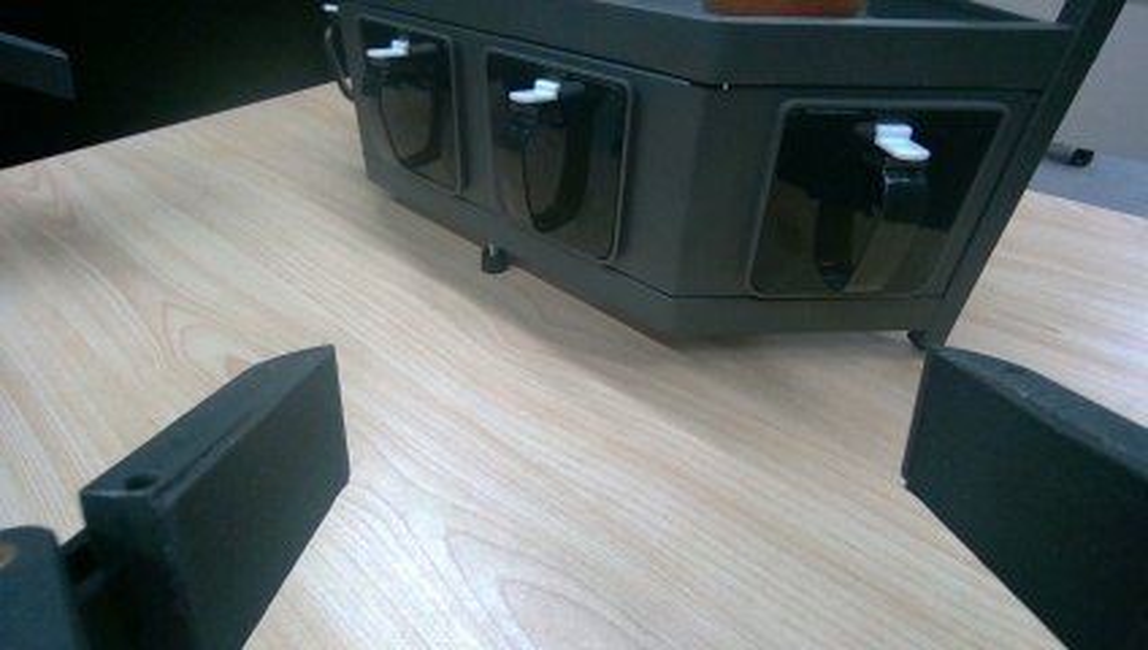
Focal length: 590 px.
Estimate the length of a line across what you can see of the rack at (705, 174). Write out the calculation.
Real span ≈ 37.7 cm
Opposite edges: (369, 178), (1030, 178)
Apparent span = 1030 − 369 = 661 px
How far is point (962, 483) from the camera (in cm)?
8.4
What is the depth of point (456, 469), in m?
0.235
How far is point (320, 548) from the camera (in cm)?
20.7
